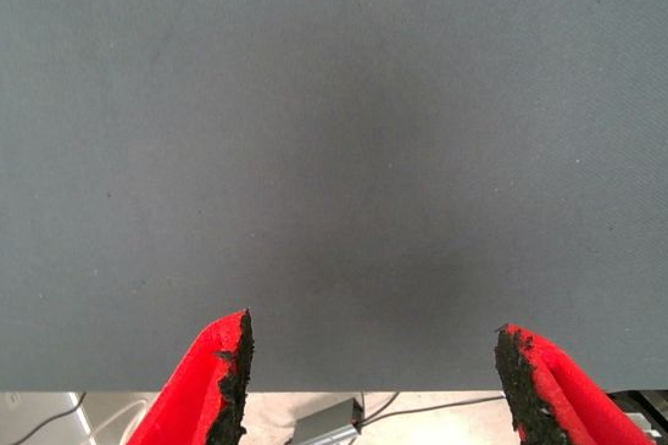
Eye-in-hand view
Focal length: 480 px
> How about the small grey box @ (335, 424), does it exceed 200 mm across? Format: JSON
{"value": false}
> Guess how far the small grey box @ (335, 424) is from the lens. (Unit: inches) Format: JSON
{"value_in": 56.4}
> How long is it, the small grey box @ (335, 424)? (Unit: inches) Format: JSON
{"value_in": 9.3}
